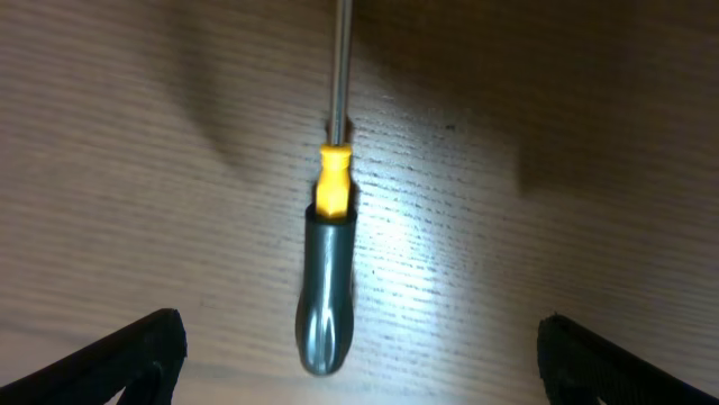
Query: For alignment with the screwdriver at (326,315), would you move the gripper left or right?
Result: Left
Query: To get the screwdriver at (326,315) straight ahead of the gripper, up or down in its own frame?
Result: Down
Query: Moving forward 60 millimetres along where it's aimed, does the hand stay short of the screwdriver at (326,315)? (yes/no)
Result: No
